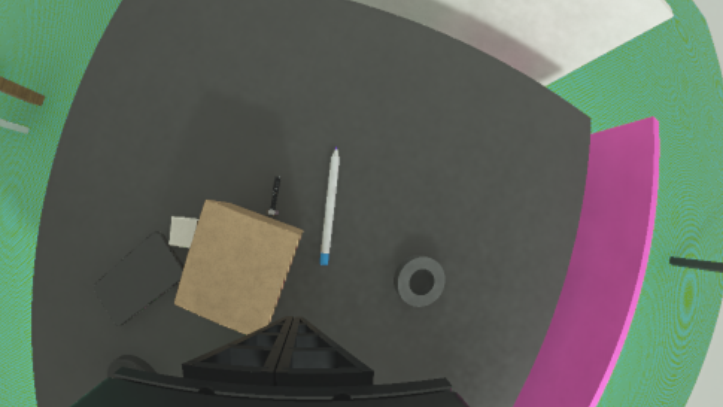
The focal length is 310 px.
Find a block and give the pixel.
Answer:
(182, 231)

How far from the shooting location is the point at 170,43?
33.8 cm

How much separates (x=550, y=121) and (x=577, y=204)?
0.135 metres

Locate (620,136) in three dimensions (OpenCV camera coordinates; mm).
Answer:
(465, -122, 420)

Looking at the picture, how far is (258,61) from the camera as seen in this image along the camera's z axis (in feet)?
1.168

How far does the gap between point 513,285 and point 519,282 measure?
1.1cm

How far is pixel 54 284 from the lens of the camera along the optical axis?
29.4cm

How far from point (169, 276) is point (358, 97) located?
1.051 feet

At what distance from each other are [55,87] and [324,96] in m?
1.564

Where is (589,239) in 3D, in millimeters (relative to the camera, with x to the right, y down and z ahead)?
(402, 55, 450)

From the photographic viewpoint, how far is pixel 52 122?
911mm

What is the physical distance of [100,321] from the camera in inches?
12.06

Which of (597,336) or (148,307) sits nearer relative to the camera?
(148,307)

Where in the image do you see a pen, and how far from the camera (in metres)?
[330,209], 0.353 metres

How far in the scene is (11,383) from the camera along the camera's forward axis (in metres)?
0.755

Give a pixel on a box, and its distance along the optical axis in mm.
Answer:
[236,266], 258 mm

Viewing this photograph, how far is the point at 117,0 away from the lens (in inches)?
38.39

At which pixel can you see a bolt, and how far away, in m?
(275, 196), 0.344 m

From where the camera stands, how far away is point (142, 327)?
1.043 ft
